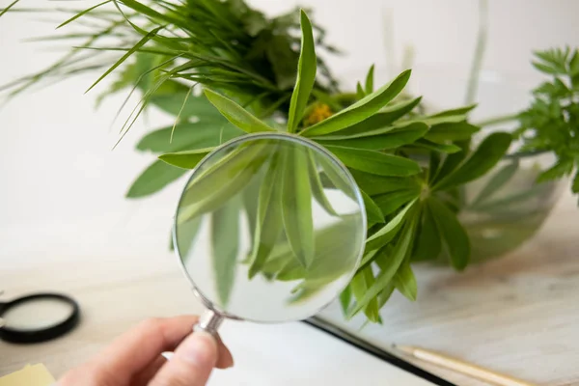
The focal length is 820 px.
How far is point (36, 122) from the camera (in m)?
0.522
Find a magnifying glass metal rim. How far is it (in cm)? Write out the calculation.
Pixel: (213, 308)
Opposite edges: (200, 325), (319, 146)
Size in the image = sqrt((319 - 200)**2 + (325 - 146)**2) = 215 px
Physical size ~ 8.3 cm
Depth = focal length * physical size / size in the image = 820 * 8.3 / 215 = 31.7 cm
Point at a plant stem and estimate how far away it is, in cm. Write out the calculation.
Pixel: (497, 120)
Opposite edges: (477, 124), (517, 116)
Size in the image = sqrt((517 - 477)**2 + (124 - 116)**2) = 41 px
Physical size ~ 2.3 cm
Depth = focal length * physical size / size in the image = 820 * 2.3 / 41 = 46.0 cm
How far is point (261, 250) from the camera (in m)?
0.335
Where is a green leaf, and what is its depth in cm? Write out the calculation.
Pixel: (267, 215)
Opposite edges: (252, 277), (278, 151)
Size in the image = sqrt((278 - 252)**2 + (277 - 151)**2) = 129 px
Physical size ~ 5.2 cm
Depth = focal length * physical size / size in the image = 820 * 5.2 / 129 = 33.1 cm
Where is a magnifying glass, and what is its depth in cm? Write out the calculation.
Pixel: (269, 230)
Opposite edges: (196, 328), (329, 152)
Size in the image = sqrt((329 - 196)**2 + (328 - 152)**2) = 221 px
Physical size ~ 8.8 cm
Depth = focal length * physical size / size in the image = 820 * 8.8 / 221 = 32.7 cm
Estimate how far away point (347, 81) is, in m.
0.472
